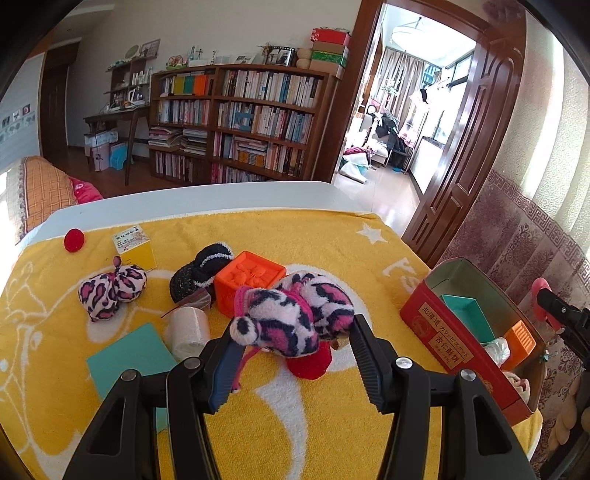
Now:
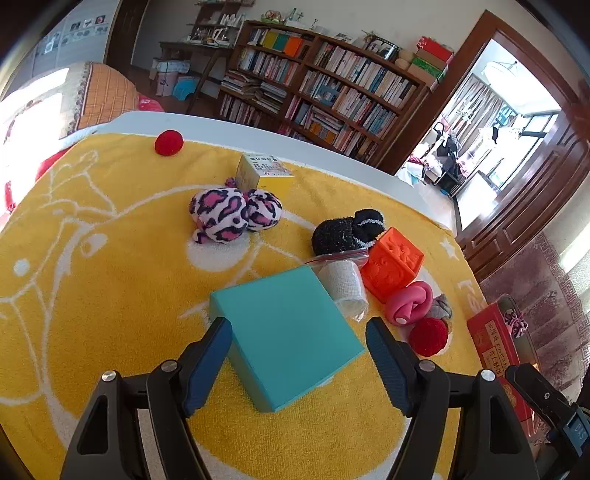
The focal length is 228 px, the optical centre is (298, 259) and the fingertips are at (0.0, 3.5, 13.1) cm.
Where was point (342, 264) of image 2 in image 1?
[178, 312]
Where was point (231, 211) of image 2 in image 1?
[99, 298]
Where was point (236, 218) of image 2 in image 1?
[104, 302]
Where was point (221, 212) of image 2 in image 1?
[93, 300]
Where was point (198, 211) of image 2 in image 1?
[82, 302]
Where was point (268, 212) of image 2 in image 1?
[127, 288]
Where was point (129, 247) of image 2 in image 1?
[55, 336]
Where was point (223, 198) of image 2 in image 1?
[92, 288]
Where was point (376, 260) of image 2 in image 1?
[225, 293]
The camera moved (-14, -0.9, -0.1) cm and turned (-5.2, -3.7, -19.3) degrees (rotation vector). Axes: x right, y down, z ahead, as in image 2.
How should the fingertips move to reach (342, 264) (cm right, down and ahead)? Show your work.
Same point in image 1: (178, 312)
Lens distortion: too large to triangulate
Depth by eye ≈ 19.0 cm
Right of the camera = (x − centre x) × depth / focal length = (342 − 298) × 19.0 / 228 = 3.7 cm
Down from the camera = (y − centre y) × depth / focal length = (264 − 259) × 19.0 / 228 = 0.4 cm
Offset = (right, down, depth) − fingertips = (3.7, 0.4, 19.0) − (0.0, 3.5, 13.1) = (3.7, -3.1, 5.9) cm
Between the fingers? no
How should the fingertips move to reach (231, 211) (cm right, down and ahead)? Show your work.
Same point in image 1: (99, 298)
Lens distortion: too large to triangulate
Depth by eye ≈ 17.4 cm
Right of the camera ≈ -5.4 cm
Down from the camera ≈ -3.9 cm
Offset = (right, down, depth) − fingertips = (-5.4, -3.9, 17.4) − (0.0, 3.5, 13.1) = (-5.4, -7.4, 4.3) cm
Between the fingers? no
